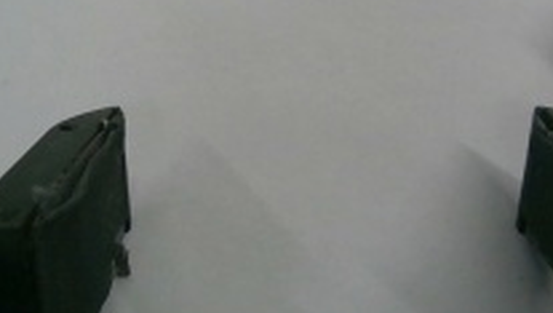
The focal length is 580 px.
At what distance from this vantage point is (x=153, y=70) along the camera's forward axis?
12.2cm

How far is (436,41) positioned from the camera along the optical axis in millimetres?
125

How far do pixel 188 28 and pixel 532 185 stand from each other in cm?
7.7

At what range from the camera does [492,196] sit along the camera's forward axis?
0.111 m

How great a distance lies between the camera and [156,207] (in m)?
0.110

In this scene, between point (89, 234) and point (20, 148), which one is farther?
point (20, 148)

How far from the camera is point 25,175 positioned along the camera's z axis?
0.238 ft

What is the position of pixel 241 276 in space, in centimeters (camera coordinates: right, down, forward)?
(-0.6, 2.1, 10.5)

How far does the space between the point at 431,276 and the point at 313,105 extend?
40mm

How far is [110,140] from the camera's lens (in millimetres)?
85

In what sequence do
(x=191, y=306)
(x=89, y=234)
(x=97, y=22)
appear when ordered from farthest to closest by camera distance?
1. (x=97, y=22)
2. (x=191, y=306)
3. (x=89, y=234)

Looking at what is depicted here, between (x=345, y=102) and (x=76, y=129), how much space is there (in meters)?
0.056

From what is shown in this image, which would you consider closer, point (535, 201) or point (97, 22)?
point (535, 201)

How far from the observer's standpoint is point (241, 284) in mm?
104

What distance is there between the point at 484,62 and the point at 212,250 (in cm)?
6.9

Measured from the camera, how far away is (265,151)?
0.115m

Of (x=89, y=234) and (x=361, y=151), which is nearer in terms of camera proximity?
(x=89, y=234)

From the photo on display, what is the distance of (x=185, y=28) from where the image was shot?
0.126 metres

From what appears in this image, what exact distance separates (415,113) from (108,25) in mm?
69

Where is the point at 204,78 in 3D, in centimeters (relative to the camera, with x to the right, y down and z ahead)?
(-1.5, -1.6, 12.1)

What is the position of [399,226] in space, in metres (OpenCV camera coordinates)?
(0.023, 0.013, 0.108)

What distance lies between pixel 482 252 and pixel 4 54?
0.105 metres

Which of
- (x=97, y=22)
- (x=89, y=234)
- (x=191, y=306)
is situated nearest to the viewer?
(x=89, y=234)
